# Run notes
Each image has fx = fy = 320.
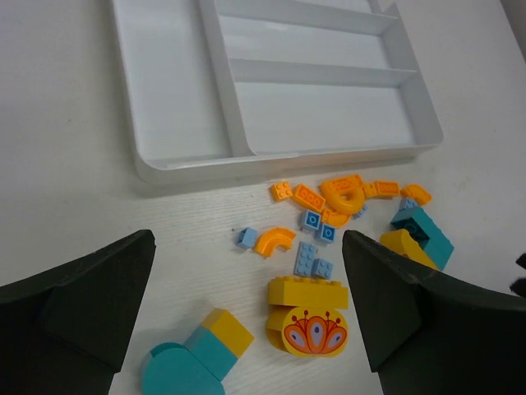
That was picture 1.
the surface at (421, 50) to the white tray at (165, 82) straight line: 39 cm
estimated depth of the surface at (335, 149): 36 cm
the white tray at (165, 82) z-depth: 30 cm
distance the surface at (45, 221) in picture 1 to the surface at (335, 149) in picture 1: 28 cm
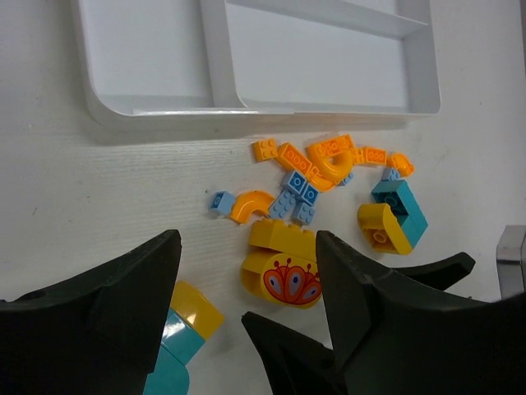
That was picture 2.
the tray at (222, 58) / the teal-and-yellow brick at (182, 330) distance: 19 cm
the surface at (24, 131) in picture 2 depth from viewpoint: 19 cm
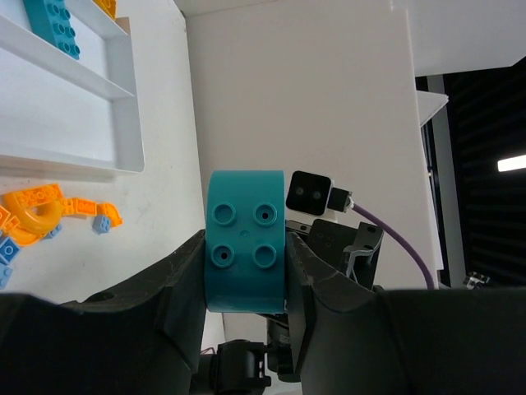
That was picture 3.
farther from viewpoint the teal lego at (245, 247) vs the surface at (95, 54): The surface at (95, 54)
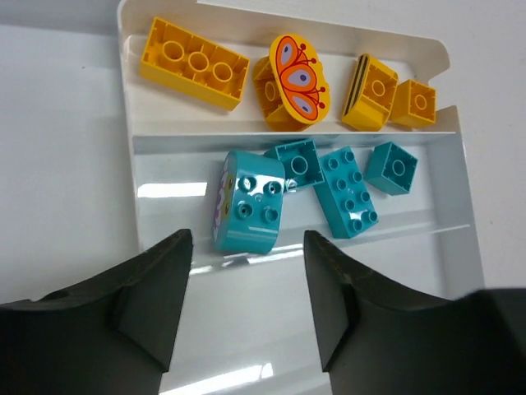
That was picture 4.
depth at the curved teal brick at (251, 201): 18 cm
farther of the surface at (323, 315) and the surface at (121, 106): The surface at (121, 106)
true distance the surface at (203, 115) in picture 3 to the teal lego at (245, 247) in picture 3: 74 cm
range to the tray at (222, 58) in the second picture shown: 23 cm
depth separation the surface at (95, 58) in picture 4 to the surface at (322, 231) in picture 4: 5 cm
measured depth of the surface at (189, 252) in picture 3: 11 cm
